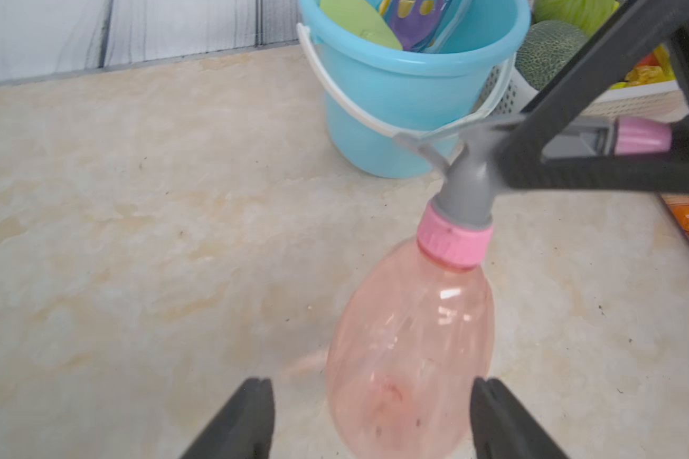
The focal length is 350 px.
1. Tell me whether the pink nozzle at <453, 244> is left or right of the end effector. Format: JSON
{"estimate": "right"}
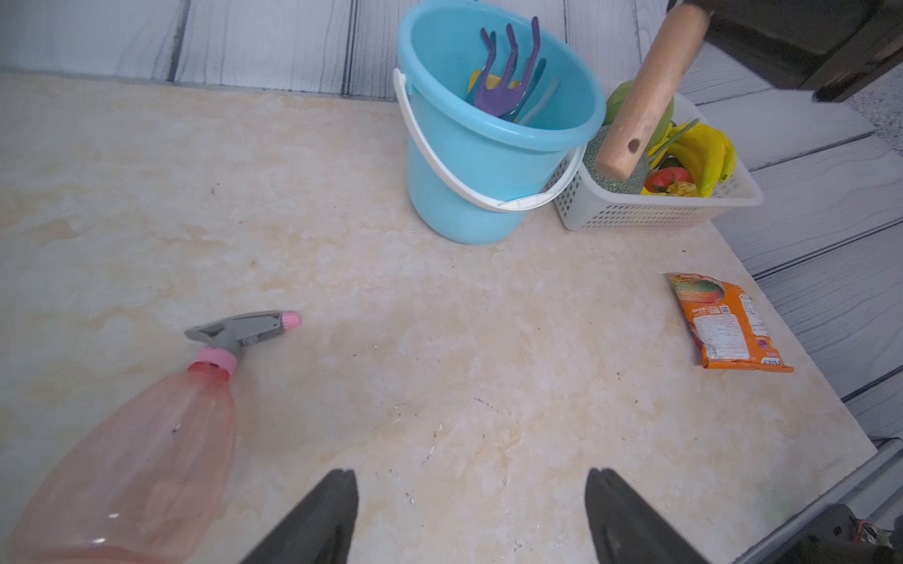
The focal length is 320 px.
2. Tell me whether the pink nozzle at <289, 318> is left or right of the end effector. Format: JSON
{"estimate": "left"}
